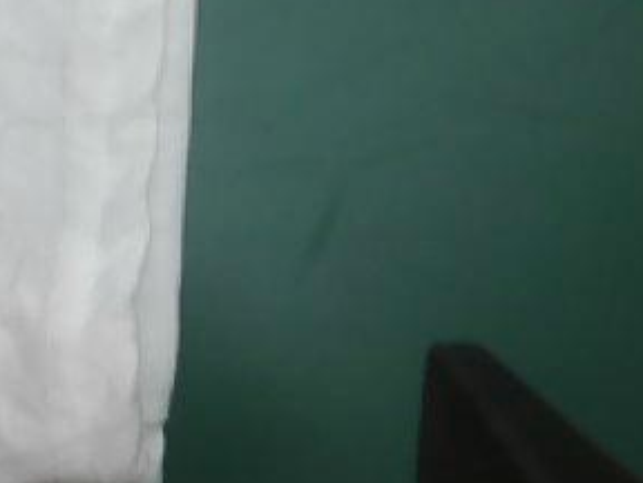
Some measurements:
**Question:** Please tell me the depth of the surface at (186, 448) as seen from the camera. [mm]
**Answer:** 234 mm.

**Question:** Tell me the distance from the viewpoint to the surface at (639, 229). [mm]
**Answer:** 256 mm.

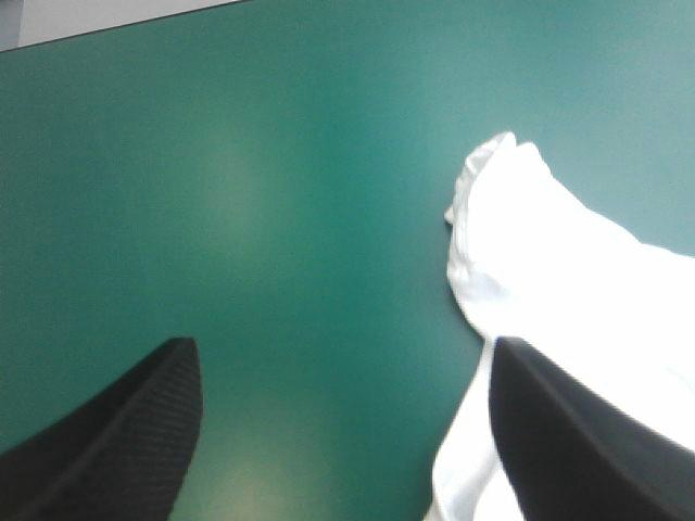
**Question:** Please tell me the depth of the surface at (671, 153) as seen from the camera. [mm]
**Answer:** 286 mm.

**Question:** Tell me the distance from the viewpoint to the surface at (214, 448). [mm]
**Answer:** 295 mm.

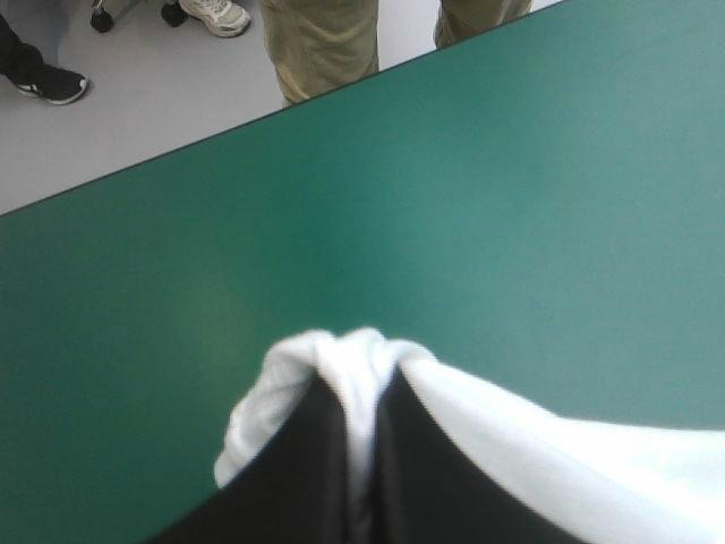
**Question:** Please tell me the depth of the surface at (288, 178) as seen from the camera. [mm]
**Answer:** 322 mm.

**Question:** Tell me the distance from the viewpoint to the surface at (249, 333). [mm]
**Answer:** 282 mm.

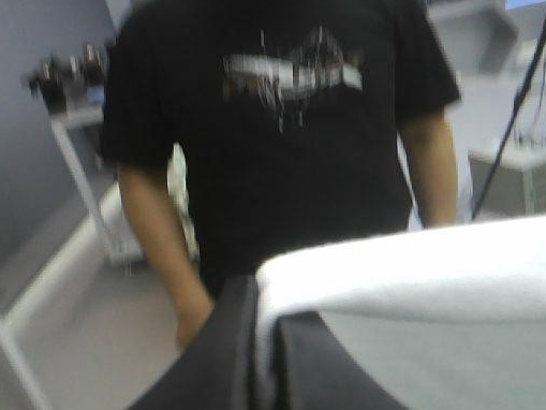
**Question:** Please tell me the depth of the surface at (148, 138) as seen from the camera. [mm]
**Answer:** 713 mm.

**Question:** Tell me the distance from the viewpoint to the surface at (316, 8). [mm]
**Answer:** 617 mm.

